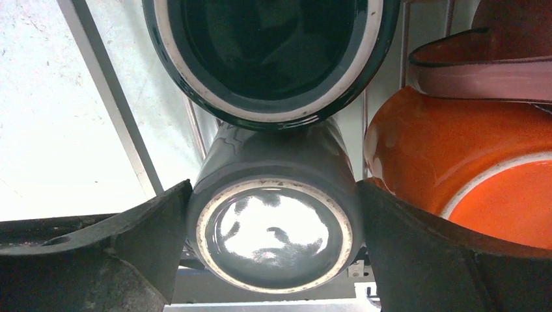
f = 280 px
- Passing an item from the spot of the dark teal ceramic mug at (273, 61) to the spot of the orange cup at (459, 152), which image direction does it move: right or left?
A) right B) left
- A
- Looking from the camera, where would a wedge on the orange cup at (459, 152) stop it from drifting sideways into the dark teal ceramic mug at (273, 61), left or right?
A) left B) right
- A
